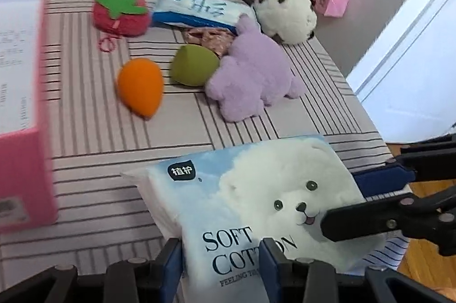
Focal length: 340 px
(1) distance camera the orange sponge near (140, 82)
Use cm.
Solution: It's 25.1 cm away.
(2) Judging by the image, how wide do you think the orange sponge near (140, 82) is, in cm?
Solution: Roughly 3.9 cm.
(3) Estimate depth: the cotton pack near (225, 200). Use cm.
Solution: Around 16.8 cm.
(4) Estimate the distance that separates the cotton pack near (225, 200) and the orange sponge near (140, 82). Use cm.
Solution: Close to 13.4 cm.
